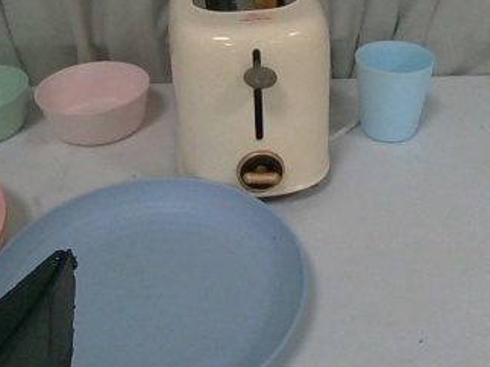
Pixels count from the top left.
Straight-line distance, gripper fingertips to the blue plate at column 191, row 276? 364 mm
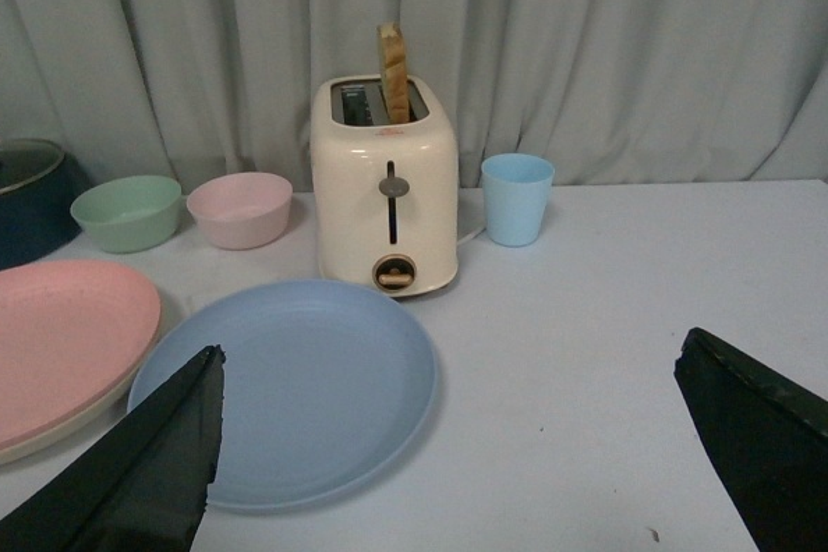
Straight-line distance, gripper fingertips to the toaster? 353 mm
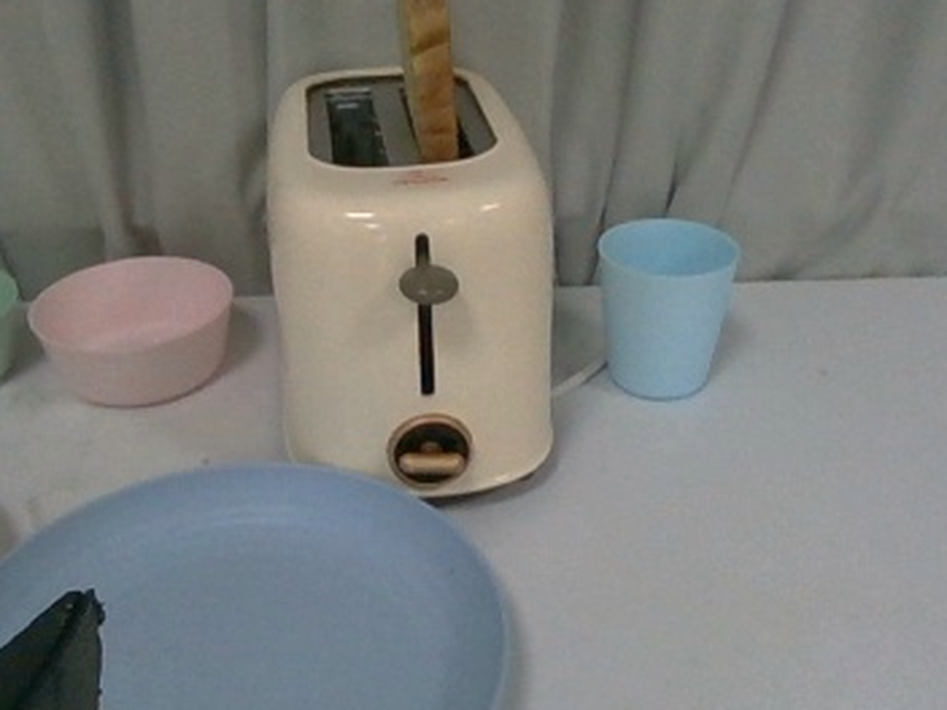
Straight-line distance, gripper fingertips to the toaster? 362 mm
